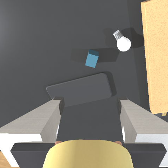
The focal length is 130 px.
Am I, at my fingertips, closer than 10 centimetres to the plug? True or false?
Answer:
False
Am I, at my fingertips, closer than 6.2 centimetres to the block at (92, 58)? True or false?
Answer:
False
